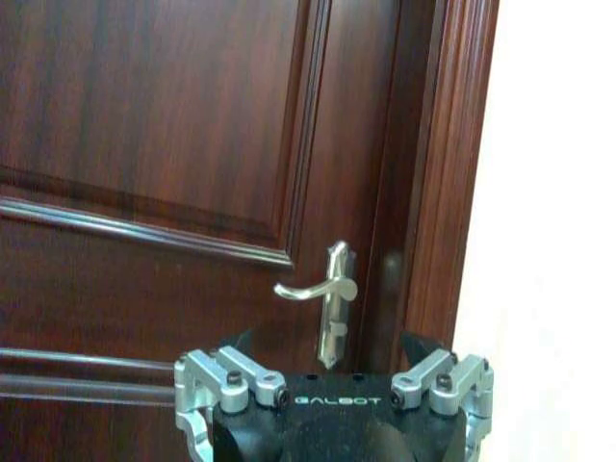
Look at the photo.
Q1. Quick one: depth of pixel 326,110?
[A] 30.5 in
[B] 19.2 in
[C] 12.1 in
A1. [B] 19.2 in

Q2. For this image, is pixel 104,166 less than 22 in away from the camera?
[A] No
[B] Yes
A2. [B] Yes

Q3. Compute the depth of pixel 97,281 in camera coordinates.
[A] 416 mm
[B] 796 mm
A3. [A] 416 mm

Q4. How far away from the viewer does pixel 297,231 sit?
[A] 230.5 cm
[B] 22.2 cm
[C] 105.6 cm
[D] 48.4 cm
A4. [D] 48.4 cm

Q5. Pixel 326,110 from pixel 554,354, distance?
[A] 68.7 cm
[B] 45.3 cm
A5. [B] 45.3 cm

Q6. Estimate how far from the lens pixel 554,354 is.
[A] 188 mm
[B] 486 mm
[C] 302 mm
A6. [B] 486 mm

